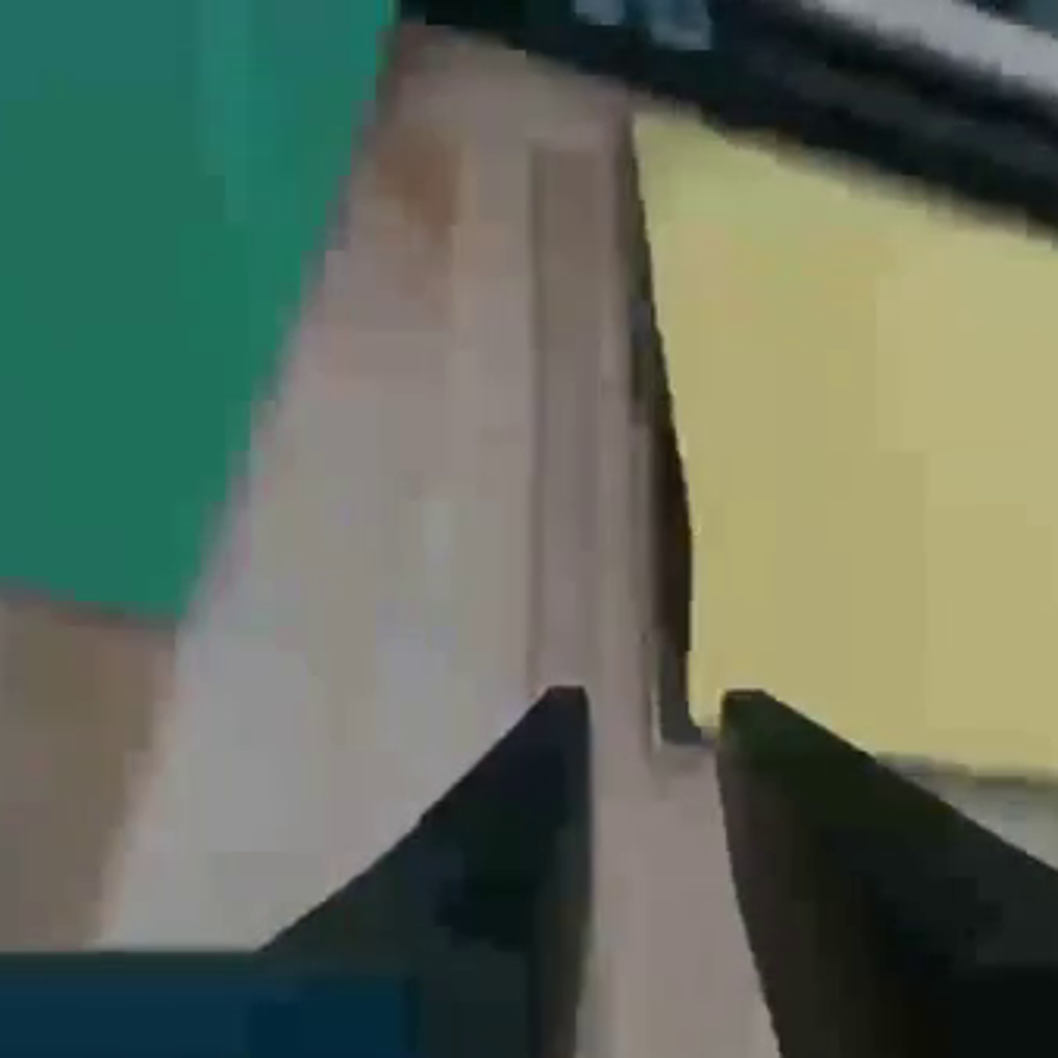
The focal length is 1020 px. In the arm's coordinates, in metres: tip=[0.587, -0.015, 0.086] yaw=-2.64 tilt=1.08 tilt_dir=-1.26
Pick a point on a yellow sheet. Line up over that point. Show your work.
Yellow sheet: pixel (1015, 533)
Where the gripper would land: (475, 973)
Offset right in the picture ≈ 0.144 m
Offset up in the picture ≈ 0.133 m
Picture right, in the arm's axes = (cos(yaw), sin(yaw)) = (cos(-2.64), sin(-2.64)) = (-0.877, -0.481)
Picture up, in the arm's axes = (-sin(yaw), cos(yaw)) = (0.481, -0.877)
Move = offset right × picture right + offset up × picture up = 0.144 × (-0.877, -0.481) + 0.133 × (0.481, -0.877) = (-0.062, -0.186) m
New position = tip + move = (0.587, -0.015) + (-0.062, -0.186) = (0.525, -0.201) m
Distance to move = √((-0.062)² + (-0.186)²) = 0.196 m
Lined up before the move (within 0.02 m)? 0.196 ≥ 0.02, so no
